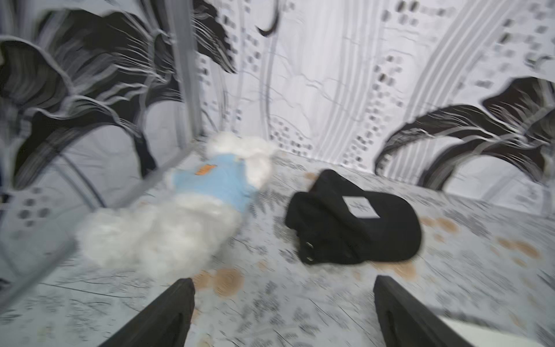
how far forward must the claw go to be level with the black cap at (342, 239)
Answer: 16.6 centimetres
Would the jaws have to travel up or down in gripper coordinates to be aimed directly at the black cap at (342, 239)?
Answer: down
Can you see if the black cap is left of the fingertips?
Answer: no
